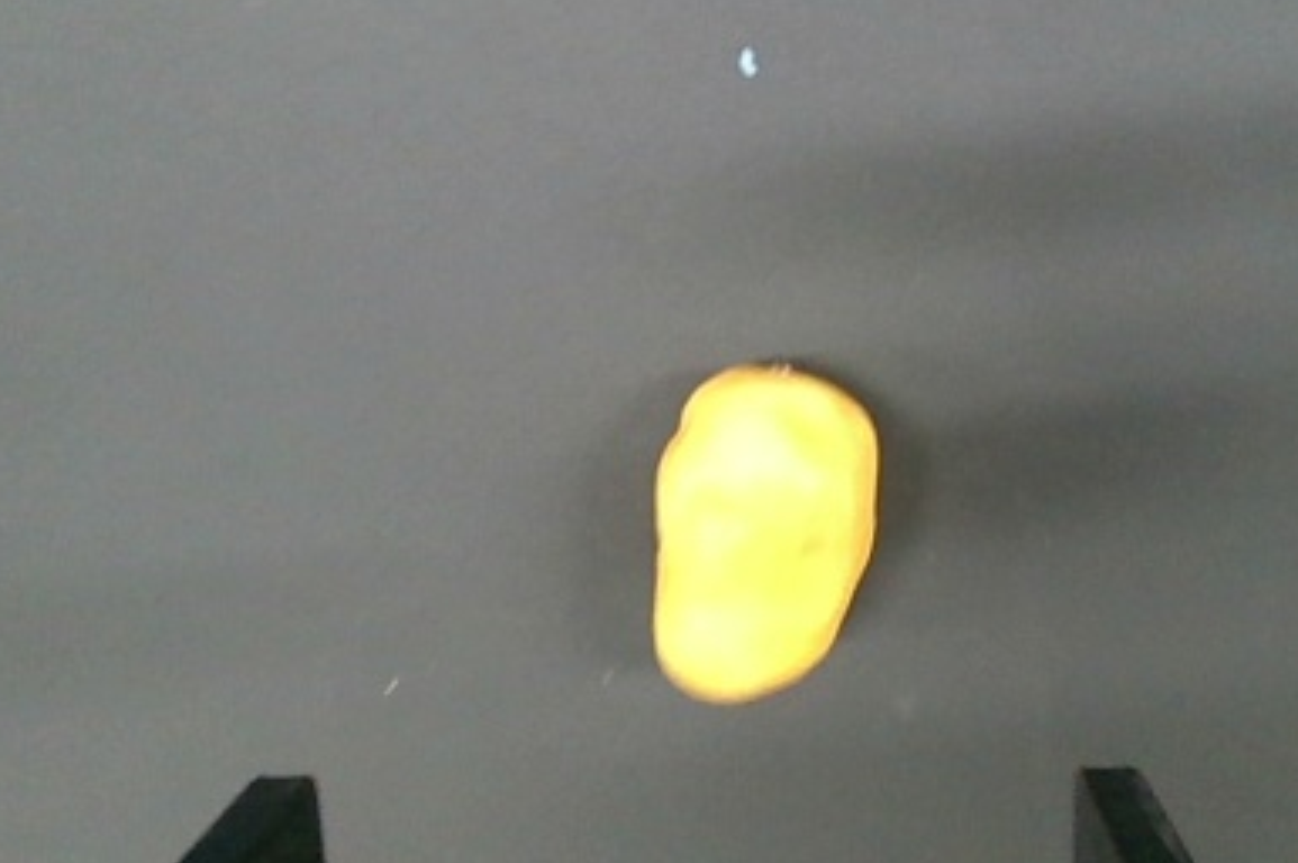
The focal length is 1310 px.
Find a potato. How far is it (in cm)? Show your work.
Location: (767, 530)
Edge pixels: (763, 697), (771, 367)
Size in pixels = √((771 − 763)² + (697 − 367)²) = 330 px
Physical size ≈ 8.9 cm
Distance = focal length × physical size ÷ size in pixels = 1310 × 8.9 ÷ 330 = 35.3 cm
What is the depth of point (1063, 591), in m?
0.40
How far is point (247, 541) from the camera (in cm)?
39.0
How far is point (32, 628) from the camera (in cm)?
39.9
